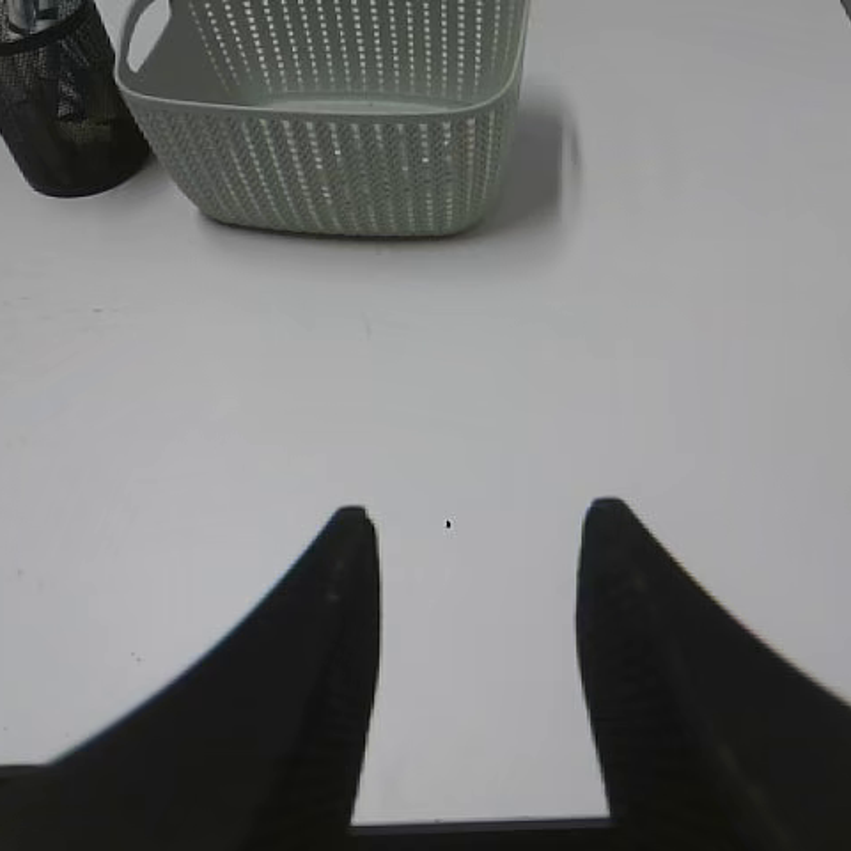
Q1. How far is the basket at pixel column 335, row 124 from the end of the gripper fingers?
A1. 12.8 inches.

